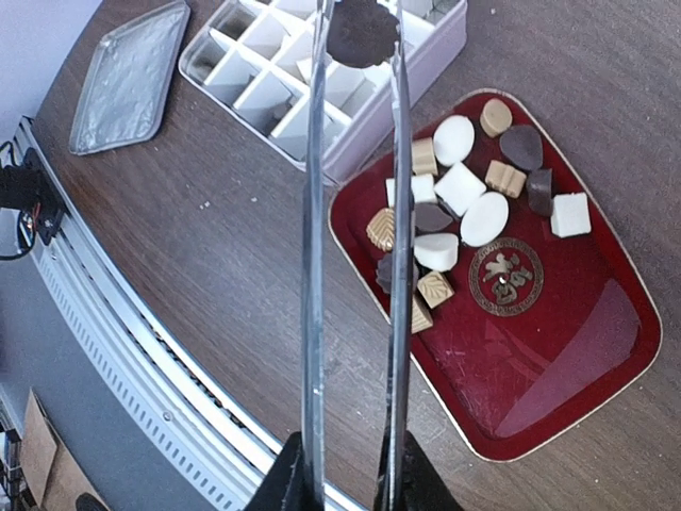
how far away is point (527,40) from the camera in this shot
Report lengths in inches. 9.4 inches
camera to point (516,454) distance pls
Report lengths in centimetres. 21.3 centimetres
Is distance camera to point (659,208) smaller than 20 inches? yep
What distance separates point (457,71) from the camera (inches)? 10.0 inches
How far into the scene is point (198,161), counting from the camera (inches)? 12.5 inches
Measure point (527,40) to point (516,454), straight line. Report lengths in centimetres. 32.3 centimetres
